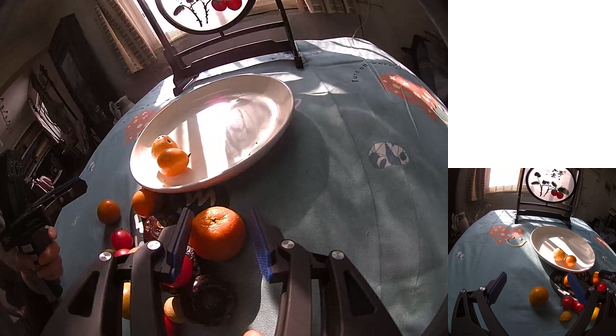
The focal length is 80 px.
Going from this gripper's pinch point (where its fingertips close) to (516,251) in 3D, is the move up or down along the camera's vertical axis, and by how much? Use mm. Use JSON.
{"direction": "up", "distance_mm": 33}

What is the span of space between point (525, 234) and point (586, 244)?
274 mm

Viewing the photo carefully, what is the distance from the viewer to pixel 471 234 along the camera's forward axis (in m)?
0.261

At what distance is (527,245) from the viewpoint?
277mm

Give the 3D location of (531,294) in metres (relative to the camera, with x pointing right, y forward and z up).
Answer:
(-0.002, 0.137, -0.082)

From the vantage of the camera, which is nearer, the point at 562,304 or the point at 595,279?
the point at 562,304

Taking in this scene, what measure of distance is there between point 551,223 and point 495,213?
0.407 meters

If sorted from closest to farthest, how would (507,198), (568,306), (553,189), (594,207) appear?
(568,306)
(553,189)
(507,198)
(594,207)

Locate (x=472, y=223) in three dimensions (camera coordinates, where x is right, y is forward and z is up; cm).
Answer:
(-89.2, 87.0, 41.0)

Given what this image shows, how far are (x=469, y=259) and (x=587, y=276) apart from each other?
0.370 meters

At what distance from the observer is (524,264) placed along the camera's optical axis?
214 mm

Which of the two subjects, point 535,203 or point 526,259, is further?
point 535,203

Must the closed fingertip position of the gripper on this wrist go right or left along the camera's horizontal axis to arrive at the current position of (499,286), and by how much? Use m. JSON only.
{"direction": "left", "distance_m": 0.048}

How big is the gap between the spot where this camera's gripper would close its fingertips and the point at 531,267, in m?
0.081

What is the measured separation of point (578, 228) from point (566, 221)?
10.3 cm

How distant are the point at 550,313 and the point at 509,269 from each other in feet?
0.474

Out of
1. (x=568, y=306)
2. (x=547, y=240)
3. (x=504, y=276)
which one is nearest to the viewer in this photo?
(x=504, y=276)

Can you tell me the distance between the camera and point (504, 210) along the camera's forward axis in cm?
56.5

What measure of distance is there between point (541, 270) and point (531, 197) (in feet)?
3.334

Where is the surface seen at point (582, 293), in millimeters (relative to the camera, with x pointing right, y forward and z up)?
(52, 63, -45)

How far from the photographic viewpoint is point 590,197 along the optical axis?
2.671ft

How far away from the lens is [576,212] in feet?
3.262

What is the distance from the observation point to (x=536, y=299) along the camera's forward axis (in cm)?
12.9

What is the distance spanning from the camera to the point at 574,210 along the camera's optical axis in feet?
3.180

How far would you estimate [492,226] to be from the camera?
325mm

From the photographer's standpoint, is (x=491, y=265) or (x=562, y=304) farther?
(x=491, y=265)

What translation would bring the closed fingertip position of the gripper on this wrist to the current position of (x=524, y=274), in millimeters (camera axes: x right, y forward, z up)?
(-27, 60, -25)
